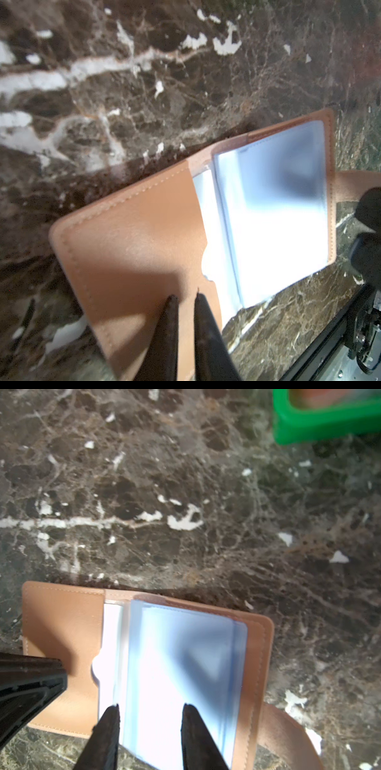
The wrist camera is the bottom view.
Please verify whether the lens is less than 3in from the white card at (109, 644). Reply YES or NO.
NO
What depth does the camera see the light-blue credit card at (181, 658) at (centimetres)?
The camera is separated from the light-blue credit card at (181, 658) by 14.0cm.
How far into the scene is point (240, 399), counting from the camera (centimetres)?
The distance from the camera to point (240, 399) is 13.7cm.
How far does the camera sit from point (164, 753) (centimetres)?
The depth of point (164, 753) is 15.0cm.
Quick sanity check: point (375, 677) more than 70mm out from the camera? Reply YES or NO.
YES
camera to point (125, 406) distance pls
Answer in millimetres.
The distance from the camera to point (125, 406) is 140mm.
